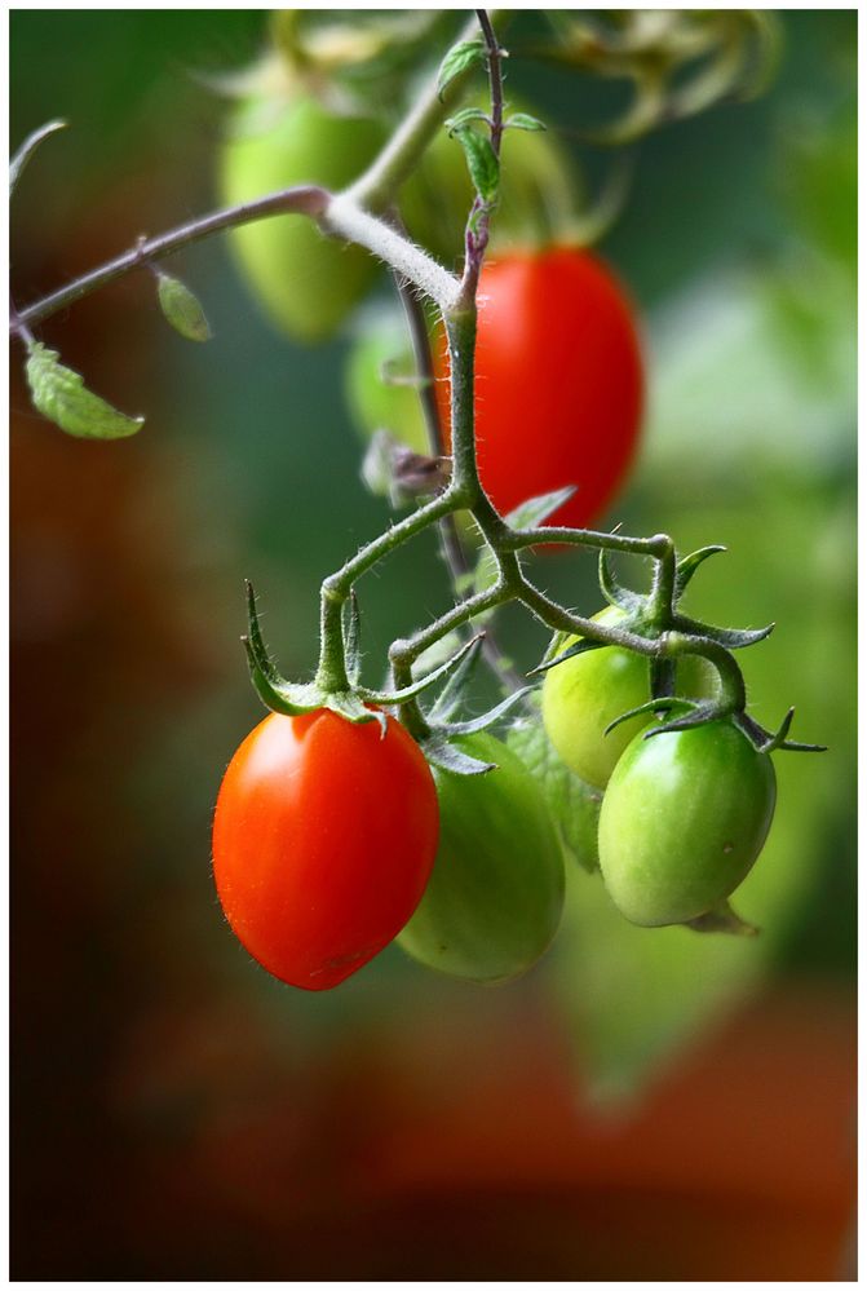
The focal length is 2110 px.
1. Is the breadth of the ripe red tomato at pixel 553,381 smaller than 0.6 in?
No.
